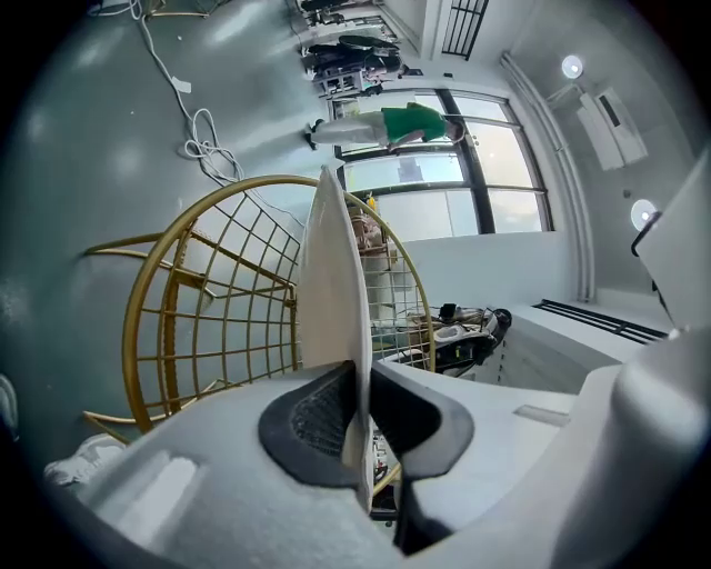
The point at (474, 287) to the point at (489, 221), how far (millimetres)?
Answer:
1212mm
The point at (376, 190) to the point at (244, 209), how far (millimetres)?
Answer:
2326mm
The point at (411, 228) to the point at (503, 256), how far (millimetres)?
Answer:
1548mm
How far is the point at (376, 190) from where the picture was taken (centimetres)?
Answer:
252.8cm
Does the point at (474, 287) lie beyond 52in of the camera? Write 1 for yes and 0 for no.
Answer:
1
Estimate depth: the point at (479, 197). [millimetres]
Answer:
2346mm
